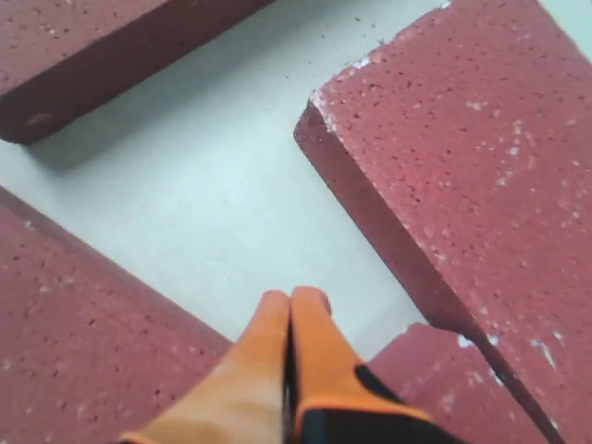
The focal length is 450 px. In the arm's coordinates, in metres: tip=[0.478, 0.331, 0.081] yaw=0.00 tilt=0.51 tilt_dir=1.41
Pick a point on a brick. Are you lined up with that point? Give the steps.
Brick: pixel (449, 139)
Going straight down, the gripper lands at: (279, 309)
Gap right in the picture: about 0.068 m
Gap up in the picture: about 0.068 m
Picture right, in the arm's axes = (cos(yaw), sin(yaw)) = (cos(0.00), sin(0.00)) = (1.000, 0.000)
Picture up, in the arm's axes = (-sin(yaw), cos(yaw)) = (0.000, 1.000)
Move = gap right * picture right + gap up * picture up = 0.068 * (1.000, 0.000) + 0.068 * (0.000, 1.000) = (0.068, 0.068) m
Target = tip + move = (0.478, 0.331) + (0.068, 0.068) = (0.546, 0.399) m
Length of the move = sqrt(0.068^2 + 0.068^2) = 0.096 m
Lined up (within 0.02 m)? 0.096 >= 0.02, so no
